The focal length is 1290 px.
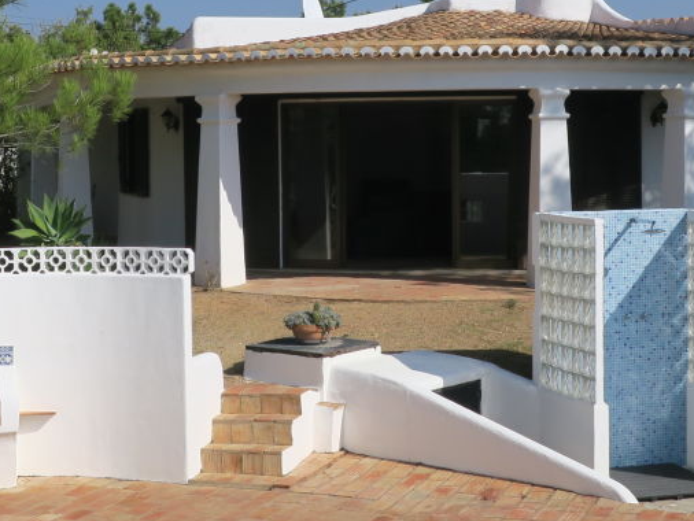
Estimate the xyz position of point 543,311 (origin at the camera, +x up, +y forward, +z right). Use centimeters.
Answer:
(-47, 1173, 181)

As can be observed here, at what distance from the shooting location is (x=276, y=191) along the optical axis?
59.9ft

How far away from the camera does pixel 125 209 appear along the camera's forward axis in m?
20.8

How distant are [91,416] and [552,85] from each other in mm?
7816

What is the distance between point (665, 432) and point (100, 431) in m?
4.86

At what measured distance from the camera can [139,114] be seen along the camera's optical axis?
20127mm

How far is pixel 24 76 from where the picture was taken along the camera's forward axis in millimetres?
13103

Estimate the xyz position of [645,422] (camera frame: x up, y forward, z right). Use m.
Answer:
(-1.45, 11.41, 2.67)

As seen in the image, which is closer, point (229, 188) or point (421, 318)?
point (421, 318)

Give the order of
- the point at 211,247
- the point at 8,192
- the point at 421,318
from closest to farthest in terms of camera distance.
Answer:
the point at 421,318 → the point at 211,247 → the point at 8,192

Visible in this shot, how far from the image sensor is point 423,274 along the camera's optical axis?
17304mm

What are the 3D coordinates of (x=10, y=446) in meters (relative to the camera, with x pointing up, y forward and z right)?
(-1.42, 10.41, -2.58)

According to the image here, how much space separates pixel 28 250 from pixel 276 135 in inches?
310

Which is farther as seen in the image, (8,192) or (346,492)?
(8,192)

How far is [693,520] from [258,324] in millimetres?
6493

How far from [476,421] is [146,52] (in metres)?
9.10

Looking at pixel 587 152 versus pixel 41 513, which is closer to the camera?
pixel 41 513

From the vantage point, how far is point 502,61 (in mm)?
15847

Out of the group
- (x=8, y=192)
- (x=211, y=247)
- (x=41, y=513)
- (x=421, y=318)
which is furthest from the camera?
(x=8, y=192)

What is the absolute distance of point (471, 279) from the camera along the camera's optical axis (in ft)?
55.6

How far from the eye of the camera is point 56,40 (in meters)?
14.4

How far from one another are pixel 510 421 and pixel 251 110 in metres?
7.51

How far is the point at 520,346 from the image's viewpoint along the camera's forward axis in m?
13.4
